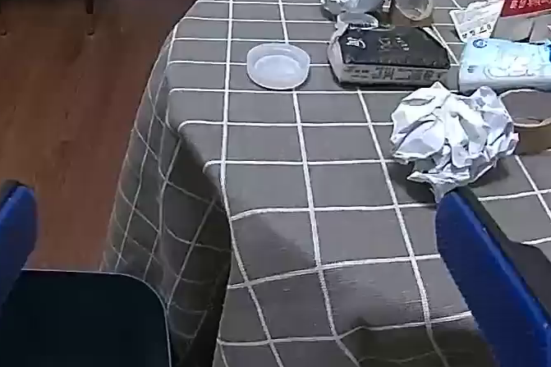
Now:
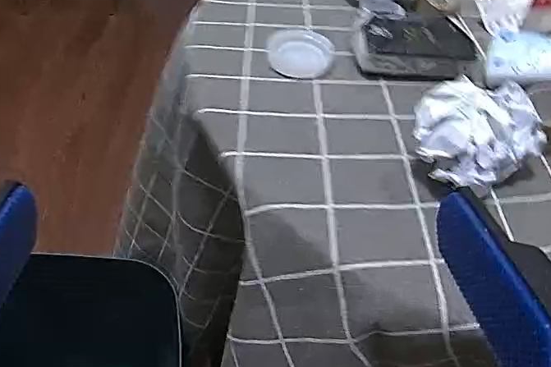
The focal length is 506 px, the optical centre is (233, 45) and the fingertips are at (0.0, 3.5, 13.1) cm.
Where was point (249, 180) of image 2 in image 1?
[233, 187]
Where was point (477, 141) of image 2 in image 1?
[451, 143]
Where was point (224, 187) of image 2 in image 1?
[209, 197]
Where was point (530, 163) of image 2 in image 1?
[505, 163]
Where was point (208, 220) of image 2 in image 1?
[194, 230]
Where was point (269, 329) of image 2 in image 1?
[258, 331]
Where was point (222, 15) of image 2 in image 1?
[202, 31]
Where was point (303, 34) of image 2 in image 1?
[281, 48]
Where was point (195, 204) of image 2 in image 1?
[180, 215]
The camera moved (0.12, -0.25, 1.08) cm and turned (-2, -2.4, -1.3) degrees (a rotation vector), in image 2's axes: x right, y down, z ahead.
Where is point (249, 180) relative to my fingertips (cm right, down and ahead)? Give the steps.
Match in image 1: (233, 187)
Lens distortion: too large to triangulate
Depth ≈ 22.7 cm
Right of the camera = (x - centre x) * depth / focal length = (249 - 233) * 22.7 / 506 = 0.7 cm
Down from the camera = (y - centre y) * depth / focal length = (180 - 45) * 22.7 / 506 = 6.1 cm
From the fingertips = (right, down, depth) - fingertips = (0.7, 6.1, 22.7) - (0.0, 3.5, 13.1) = (0.7, 2.6, 9.6) cm
Between the fingers? no
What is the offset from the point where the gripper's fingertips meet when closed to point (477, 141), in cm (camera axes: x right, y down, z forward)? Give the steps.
Match in image 1: (451, 143)
Lens distortion: too large to triangulate
Depth ≈ 20.1 cm
Right of the camera ≈ 10.7 cm
Down from the camera ≈ 4.2 cm
From the fingertips = (right, down, depth) - fingertips = (10.7, 4.2, 20.1) - (0.0, 3.5, 13.1) = (10.7, 0.7, 7.0) cm
Between the fingers? no
